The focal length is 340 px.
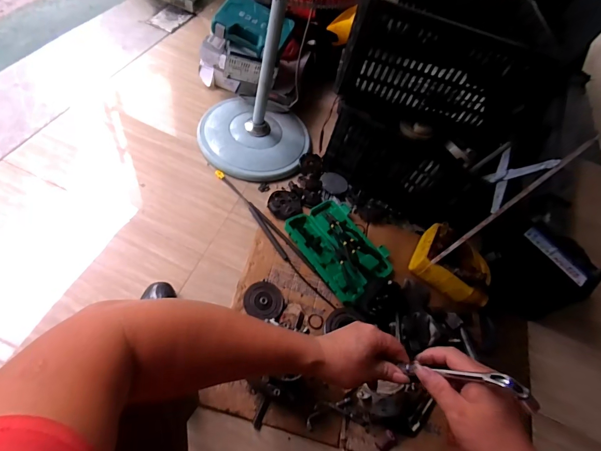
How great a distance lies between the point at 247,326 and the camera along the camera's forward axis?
36.2 centimetres

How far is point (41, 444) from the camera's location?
0.632ft

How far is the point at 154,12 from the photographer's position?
5.073 ft

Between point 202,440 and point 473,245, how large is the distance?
908 millimetres

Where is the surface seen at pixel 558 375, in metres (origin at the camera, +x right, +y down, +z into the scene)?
(0.783, 0.453, 1.111)

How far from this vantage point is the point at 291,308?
3.070 feet

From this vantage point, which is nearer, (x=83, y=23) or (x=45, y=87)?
(x=45, y=87)

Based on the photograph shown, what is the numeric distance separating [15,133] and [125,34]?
673 mm

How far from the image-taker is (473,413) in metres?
0.361

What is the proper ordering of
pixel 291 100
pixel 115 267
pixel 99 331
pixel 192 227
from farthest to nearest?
pixel 291 100 > pixel 192 227 > pixel 115 267 > pixel 99 331

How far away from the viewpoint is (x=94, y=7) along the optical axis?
5.001 feet

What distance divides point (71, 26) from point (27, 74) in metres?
0.404

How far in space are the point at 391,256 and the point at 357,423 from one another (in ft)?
1.504

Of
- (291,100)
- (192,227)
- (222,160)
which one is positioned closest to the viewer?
(192,227)

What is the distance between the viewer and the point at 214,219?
1.043m

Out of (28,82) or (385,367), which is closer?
(385,367)

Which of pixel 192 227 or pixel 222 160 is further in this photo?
pixel 222 160

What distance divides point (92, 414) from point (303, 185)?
0.965 metres

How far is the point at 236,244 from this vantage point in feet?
3.301

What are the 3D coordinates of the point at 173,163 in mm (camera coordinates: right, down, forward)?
(-423, -210, 1115)

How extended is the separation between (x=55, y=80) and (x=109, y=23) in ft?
1.413

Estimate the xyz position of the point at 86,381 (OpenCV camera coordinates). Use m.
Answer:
(-0.149, 0.108, 0.239)

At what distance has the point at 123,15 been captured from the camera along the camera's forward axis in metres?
1.475
